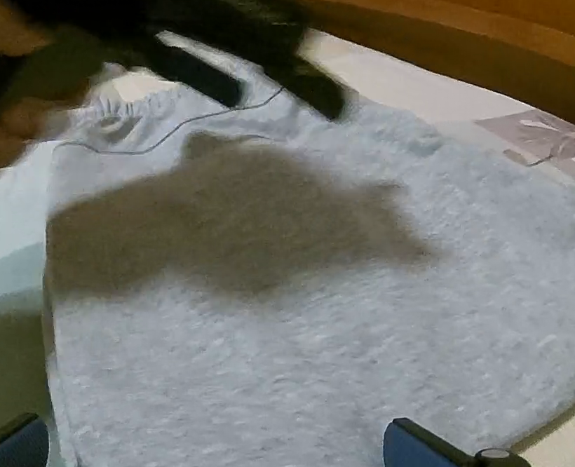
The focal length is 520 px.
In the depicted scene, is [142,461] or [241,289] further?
[241,289]

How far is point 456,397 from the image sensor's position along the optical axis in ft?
0.496

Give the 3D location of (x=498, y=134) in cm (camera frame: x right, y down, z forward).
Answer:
(15.7, -7.6, 36.2)

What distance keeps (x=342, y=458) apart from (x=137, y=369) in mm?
76

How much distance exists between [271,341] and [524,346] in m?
0.090

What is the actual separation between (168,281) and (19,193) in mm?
230

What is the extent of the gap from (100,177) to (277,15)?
16.6 cm

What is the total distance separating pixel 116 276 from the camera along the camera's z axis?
206mm

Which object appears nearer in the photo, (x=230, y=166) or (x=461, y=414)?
(x=461, y=414)

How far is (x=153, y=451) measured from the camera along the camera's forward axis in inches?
5.48

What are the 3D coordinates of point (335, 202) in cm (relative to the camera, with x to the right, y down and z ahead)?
(2.2, -1.5, 24.0)

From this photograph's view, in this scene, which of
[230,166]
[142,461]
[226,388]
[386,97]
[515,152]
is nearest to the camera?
[142,461]

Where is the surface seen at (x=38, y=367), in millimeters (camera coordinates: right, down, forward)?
(-110, 58, 206)

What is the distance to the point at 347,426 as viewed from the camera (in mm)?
145

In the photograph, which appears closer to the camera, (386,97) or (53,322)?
(53,322)

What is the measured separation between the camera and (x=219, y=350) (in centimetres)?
17.2

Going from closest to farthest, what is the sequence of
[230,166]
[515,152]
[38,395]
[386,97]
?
[38,395], [230,166], [515,152], [386,97]

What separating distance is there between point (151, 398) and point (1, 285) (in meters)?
0.159

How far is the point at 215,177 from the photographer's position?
0.264 m

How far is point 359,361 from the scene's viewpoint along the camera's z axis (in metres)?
0.165

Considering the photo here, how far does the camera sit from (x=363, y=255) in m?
0.209

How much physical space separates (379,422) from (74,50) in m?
0.160

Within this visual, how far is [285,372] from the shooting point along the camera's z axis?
0.163 meters
